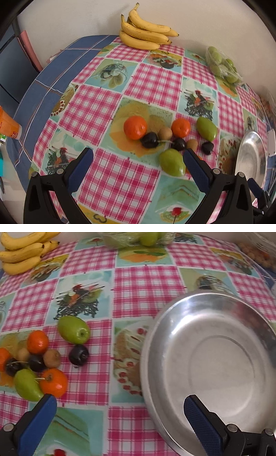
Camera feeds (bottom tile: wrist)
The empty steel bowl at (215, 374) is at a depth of 18.4 centimeters.
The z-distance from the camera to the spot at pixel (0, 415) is 15.3 centimeters.
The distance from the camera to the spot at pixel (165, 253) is 29.9 centimeters.
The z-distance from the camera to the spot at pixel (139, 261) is 28.5 centimeters.
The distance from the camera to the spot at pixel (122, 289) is 25.2 centimeters.
